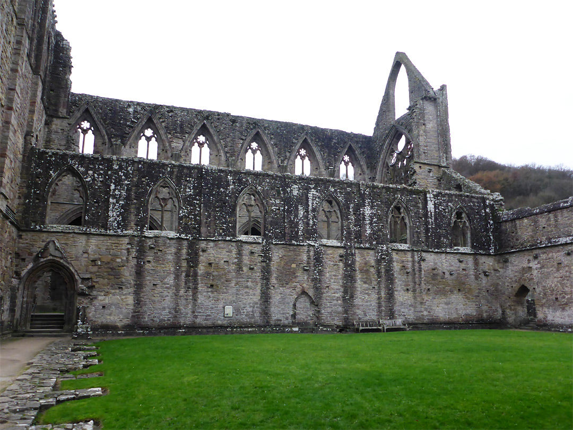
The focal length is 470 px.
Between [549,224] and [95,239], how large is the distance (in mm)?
18250

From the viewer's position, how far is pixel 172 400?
7652 mm

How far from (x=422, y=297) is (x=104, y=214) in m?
13.5

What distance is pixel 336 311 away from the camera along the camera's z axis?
1911 cm

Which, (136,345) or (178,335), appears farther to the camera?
(178,335)

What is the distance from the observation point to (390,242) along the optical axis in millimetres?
21016

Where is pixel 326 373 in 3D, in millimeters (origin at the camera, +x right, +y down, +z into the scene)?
(801, 3179, 9328)

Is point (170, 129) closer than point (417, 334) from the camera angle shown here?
No

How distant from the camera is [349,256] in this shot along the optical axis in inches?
777

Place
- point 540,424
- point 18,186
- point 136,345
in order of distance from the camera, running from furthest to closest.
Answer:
point 18,186, point 136,345, point 540,424

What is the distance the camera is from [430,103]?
2678 cm

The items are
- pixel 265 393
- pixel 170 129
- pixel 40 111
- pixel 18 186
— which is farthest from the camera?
pixel 170 129

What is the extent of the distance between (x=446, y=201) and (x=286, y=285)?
893 centimetres

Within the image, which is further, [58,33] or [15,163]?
[58,33]

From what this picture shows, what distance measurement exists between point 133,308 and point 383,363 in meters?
10.2

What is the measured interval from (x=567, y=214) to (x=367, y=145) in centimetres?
1355

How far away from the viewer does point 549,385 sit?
802cm

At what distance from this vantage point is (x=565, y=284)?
60.8 ft

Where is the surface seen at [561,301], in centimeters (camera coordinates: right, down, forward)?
(1099, 345, 1866)

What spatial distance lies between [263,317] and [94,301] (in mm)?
6255

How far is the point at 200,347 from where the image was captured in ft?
43.1

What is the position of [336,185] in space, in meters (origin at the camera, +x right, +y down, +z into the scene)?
(2.20, -1.31, 20.45)

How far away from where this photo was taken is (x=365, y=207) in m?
20.5
